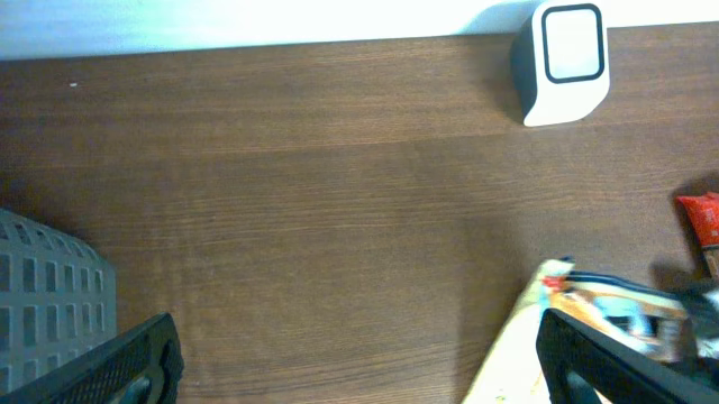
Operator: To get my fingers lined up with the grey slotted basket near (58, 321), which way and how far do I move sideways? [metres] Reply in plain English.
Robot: For the fingers to line up with the grey slotted basket, the hand should shift 0.250 m to the left.
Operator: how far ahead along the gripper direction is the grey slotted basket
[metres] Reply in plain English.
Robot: Looking down the gripper's axis, the fingertips are behind the grey slotted basket by 0.153 m.
